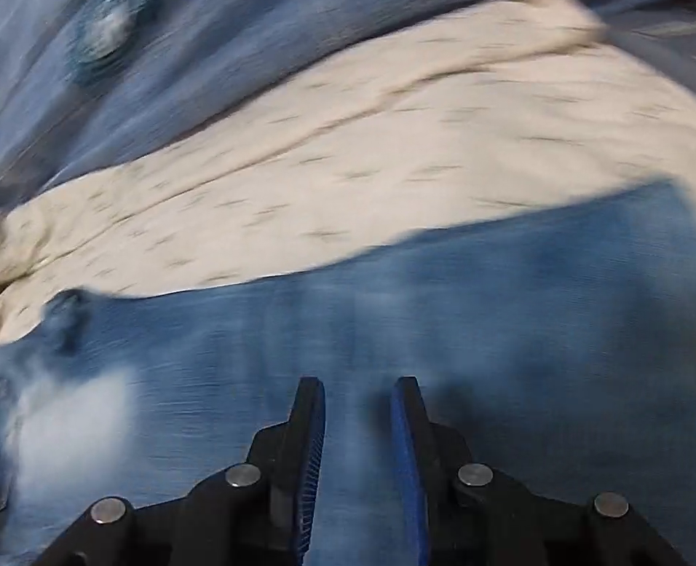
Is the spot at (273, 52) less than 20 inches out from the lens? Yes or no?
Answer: yes
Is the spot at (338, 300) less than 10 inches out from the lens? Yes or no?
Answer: yes
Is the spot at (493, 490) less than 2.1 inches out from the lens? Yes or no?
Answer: no
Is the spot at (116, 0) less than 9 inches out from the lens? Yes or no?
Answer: no
